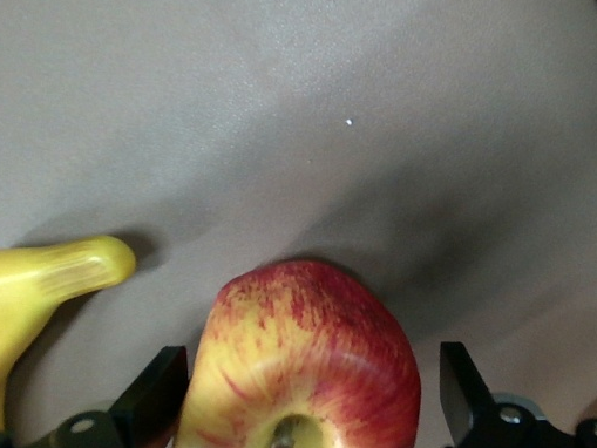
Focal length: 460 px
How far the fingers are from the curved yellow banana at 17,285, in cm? 9.9
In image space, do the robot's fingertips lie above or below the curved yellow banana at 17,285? Below
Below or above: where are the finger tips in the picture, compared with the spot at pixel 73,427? Above
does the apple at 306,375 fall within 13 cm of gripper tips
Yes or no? Yes
